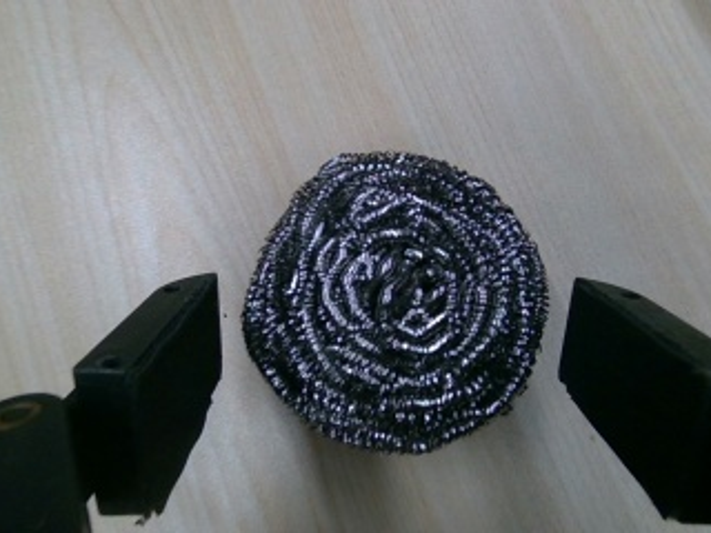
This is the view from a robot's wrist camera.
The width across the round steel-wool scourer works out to 0.058m.
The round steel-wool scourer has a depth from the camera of 0.097m.
